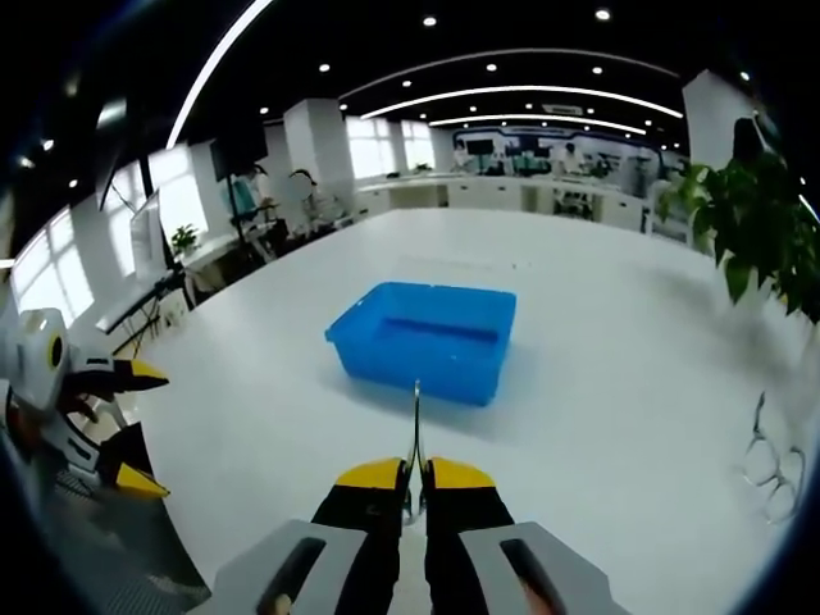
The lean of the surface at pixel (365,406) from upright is 90°.
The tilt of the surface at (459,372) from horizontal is 88°.
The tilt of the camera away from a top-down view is 60°.
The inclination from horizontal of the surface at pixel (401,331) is 5°.
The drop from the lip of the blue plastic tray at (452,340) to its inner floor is 1.9 inches.
